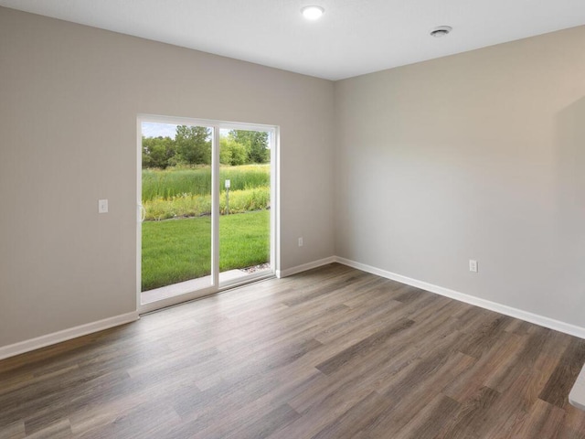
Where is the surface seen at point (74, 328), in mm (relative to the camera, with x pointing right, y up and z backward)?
(-1875, -940, -2965)

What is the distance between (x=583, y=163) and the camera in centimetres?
288

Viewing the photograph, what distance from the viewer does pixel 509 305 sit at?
3.40m

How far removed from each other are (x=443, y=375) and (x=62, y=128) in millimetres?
3491

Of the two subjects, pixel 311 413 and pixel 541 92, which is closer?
pixel 311 413

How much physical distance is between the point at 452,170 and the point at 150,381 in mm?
3436

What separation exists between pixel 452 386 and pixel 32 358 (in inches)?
122

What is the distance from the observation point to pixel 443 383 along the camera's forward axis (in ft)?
7.70

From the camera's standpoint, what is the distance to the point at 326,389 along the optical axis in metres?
2.29

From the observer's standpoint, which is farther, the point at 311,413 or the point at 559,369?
the point at 559,369

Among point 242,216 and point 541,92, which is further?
point 242,216

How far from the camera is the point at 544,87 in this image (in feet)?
9.96

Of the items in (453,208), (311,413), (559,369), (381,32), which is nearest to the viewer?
(311,413)

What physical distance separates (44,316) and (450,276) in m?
3.93

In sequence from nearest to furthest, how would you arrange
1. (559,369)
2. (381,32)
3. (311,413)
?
(311,413) < (559,369) < (381,32)

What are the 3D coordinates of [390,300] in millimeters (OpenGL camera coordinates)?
(1070, -881, -3752)

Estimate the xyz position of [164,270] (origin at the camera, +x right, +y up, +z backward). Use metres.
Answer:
(-1.34, -0.53, -3.62)

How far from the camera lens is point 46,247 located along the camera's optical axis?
2.80 metres

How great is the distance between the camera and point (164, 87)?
332 cm

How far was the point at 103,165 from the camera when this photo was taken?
3.03 m

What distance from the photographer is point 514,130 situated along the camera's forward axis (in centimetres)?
324

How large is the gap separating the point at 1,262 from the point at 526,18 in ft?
14.7

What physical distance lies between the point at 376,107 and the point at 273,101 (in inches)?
51.6
